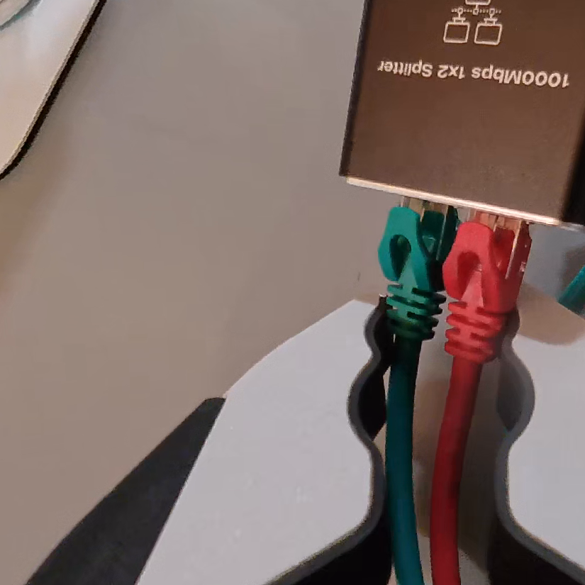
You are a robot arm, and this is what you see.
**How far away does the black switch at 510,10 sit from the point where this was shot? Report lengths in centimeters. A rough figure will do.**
about 9 cm

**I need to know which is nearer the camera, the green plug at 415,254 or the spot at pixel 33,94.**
the green plug at 415,254

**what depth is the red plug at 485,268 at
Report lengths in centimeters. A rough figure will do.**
about 10 cm

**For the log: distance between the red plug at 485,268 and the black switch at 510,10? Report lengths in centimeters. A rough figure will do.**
about 4 cm

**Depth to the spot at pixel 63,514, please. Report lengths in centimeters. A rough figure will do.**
about 22 cm

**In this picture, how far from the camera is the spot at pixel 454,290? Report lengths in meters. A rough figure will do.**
about 0.10 m

